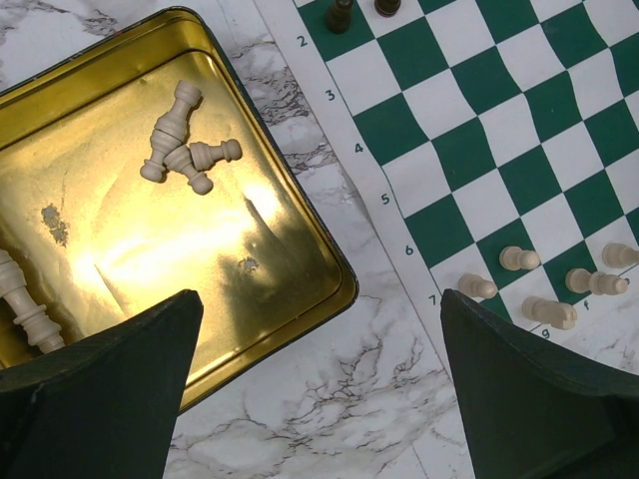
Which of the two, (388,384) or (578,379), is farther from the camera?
(388,384)

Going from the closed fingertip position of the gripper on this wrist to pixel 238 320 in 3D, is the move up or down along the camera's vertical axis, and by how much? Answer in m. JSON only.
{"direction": "down", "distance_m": 0.028}

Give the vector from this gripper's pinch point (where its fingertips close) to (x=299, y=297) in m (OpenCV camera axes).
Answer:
(-0.012, 0.015, 0.118)

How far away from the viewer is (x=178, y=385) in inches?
5.06

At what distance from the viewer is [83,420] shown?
0.082m

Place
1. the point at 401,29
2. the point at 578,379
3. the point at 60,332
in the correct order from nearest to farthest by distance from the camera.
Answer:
the point at 578,379, the point at 60,332, the point at 401,29

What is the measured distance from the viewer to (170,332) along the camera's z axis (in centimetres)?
12.3

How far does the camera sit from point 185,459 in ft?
0.866

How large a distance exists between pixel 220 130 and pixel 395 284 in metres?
0.145

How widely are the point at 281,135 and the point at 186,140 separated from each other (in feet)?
0.183

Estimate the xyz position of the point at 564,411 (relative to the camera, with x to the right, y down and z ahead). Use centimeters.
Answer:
(4.0, 2.8, 6.7)

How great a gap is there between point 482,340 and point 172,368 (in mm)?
85

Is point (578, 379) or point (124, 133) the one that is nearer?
point (578, 379)

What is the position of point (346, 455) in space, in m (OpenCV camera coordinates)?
(0.018, 0.140, 0.276)

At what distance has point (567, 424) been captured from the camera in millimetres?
66

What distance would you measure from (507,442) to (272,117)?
22.5 centimetres

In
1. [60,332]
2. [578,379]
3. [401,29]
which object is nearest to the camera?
[578,379]

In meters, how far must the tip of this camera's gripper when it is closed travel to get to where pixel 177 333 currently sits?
0.047

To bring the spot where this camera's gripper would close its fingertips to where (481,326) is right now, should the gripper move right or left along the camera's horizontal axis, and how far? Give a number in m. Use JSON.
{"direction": "right", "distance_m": 0.041}

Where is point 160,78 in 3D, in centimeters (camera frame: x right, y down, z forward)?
(-9.2, -9.4, 25.6)

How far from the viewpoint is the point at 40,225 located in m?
0.250

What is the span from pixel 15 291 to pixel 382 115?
0.231 metres

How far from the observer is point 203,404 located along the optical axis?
26.5 centimetres

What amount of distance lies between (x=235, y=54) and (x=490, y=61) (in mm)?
166

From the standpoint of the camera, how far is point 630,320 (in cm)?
29.9

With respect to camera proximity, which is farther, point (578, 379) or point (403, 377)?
point (403, 377)

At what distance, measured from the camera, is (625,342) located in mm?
299
